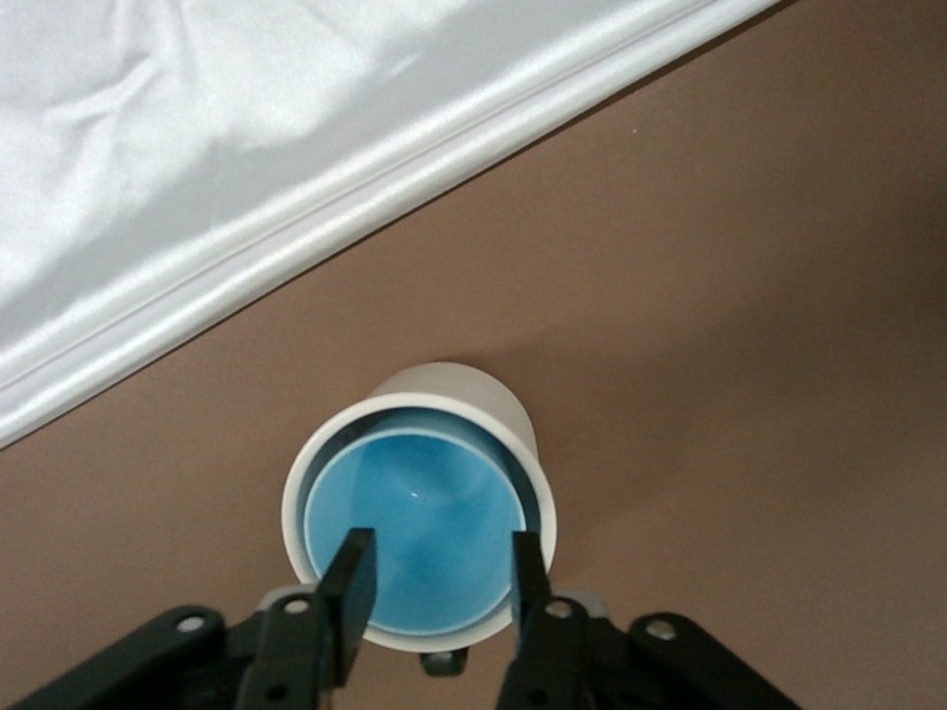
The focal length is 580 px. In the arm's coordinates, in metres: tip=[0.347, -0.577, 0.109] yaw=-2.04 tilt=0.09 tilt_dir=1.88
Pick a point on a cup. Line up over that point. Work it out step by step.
Cup: pixel (429, 462)
Where the gripper would land: (468, 466)
Offset right in the picture ≈ -0.018 m
Offset up in the picture ≈ 0.001 m
Picture right, in the arm's axes = (cos(yaw), sin(yaw)) = (cos(-2.04), sin(-2.04)) = (-0.452, -0.892)
Picture up, in the arm's axes = (-sin(yaw), cos(yaw)) = (0.892, -0.452)
Move = offset right × picture right + offset up × picture up = -0.018 × (-0.452, -0.892) + 0.001 × (0.892, -0.452) = (0.009, 0.016) m
Target = tip + move = (0.347, -0.577) + (0.009, 0.016) = (0.356, -0.561) m
Length of the move = √(0.009² + 0.016²) = 0.018 m
Lined up already (within 0.02 m)? 0.018 < 0.02, so yes
